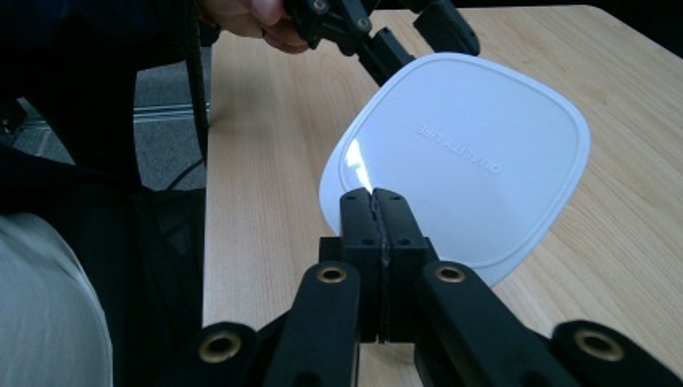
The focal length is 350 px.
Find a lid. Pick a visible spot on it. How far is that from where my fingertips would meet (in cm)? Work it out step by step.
Where the fingertips would meet: pixel (368, 213), depth ≈ 11.2 cm
Lid: pixel (466, 139), depth ≈ 14.9 cm
Ahead = object depth − fingertip depth = 14.9 − 11.2 = 3.7 cm
Right of the fingertips ≈ 4.5 cm
Down from the fingertips ≈ -2.9 cm
Total distance = √(ahead² + right² + down²) = √(3.7² + 4.5² + (-2.9)²) = 6.5 cm
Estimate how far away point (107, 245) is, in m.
0.275
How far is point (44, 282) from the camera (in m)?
0.217
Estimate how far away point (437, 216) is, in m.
0.130
